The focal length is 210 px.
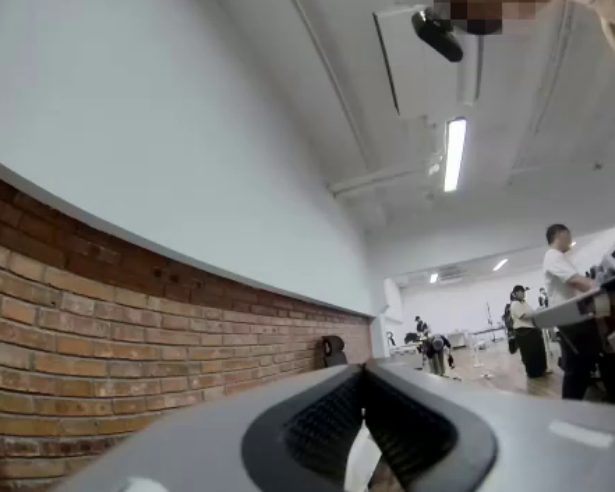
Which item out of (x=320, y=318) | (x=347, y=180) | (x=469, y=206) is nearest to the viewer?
(x=320, y=318)

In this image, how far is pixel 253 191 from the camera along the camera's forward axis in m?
1.14

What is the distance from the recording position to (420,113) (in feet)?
4.51

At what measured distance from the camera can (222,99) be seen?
991 mm

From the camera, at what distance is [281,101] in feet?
5.25

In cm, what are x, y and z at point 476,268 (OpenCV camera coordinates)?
(405.2, 49.0, 400.9)

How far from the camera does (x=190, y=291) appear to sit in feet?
2.77

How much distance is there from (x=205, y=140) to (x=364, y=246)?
2.95 metres

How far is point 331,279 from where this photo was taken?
1.86 metres

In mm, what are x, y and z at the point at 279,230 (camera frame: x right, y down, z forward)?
(-171, -94, 1298)

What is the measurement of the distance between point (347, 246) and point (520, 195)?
320.6cm

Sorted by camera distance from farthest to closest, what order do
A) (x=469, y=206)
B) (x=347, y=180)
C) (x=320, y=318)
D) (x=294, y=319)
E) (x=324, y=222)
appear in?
(x=469, y=206)
(x=347, y=180)
(x=324, y=222)
(x=320, y=318)
(x=294, y=319)

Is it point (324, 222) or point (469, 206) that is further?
point (469, 206)

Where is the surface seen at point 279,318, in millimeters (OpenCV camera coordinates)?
(-189, 462, 1315)

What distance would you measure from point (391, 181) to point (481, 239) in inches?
77.03

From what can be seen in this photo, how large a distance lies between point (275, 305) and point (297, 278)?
8.99 inches

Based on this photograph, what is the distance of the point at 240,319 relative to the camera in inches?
40.97

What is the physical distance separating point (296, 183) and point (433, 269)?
265.2cm

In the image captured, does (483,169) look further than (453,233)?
No

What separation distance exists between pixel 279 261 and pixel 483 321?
216.59 inches

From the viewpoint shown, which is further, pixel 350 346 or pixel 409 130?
pixel 350 346

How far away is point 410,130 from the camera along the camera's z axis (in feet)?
6.37

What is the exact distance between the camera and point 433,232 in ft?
10.06
